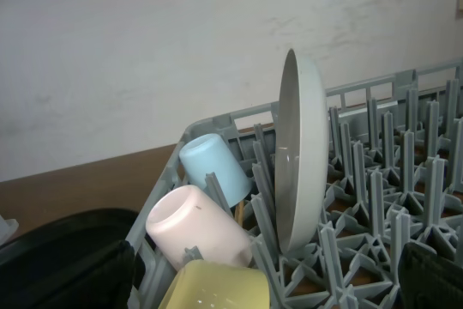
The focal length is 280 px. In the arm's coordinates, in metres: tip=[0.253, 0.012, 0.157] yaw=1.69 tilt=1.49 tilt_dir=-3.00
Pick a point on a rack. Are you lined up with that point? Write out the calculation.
Rack: pixel (439, 172)
Spot straight below the gripper: below the picture
Offset right in the picture ≈ 0.136 m
Offset up in the picture ≈ 0.141 m
Picture right, in the arm's axes = (cos(yaw), sin(yaw)) = (cos(1.69), sin(1.69)) = (-0.119, 0.993)
Picture up, in the arm's axes = (-sin(yaw), cos(yaw)) = (-0.993, -0.119)
Move = offset right × picture right + offset up × picture up = 0.136 × (-0.119, 0.993) + 0.141 × (-0.993, -0.119) = (-0.156, 0.118) m
Target = tip + move = (0.253, 0.012) + (-0.156, 0.118) = (0.097, 0.130) m
Length of the move = √((-0.156)² + 0.118²) = 0.196 m
Lined up (within 0.02 m)? 0.196 ≥ 0.02, so no
